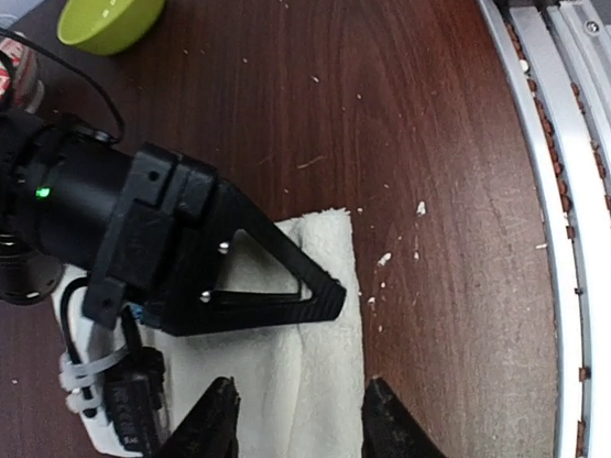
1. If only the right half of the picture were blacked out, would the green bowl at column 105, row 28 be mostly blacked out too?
no
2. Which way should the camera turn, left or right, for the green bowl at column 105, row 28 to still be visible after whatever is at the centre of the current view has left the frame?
left
